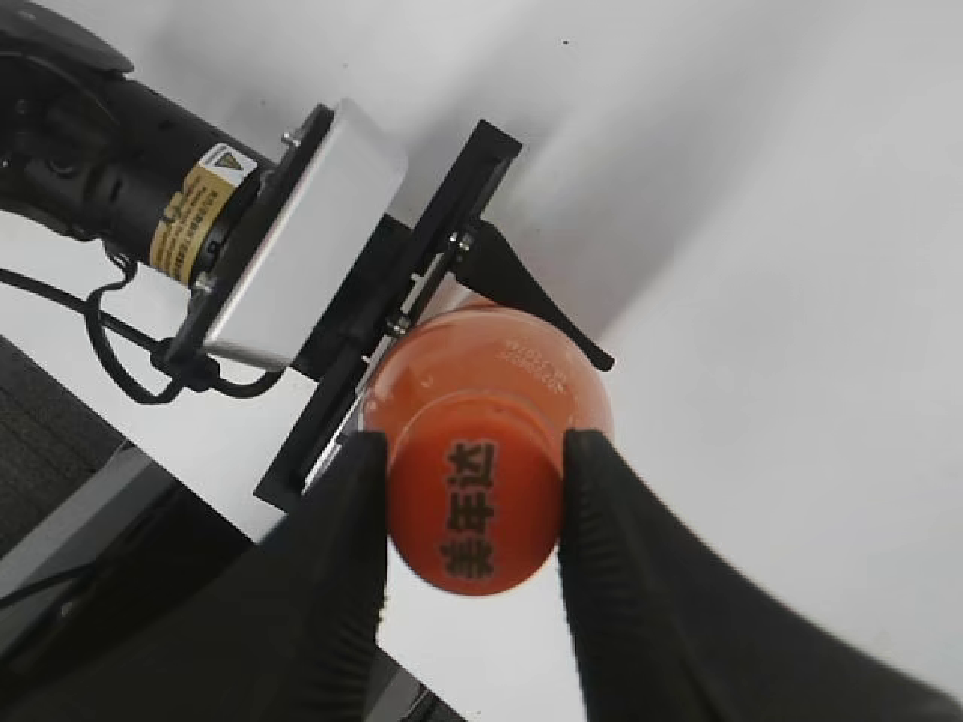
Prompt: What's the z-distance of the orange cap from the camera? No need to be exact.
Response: About 4 in

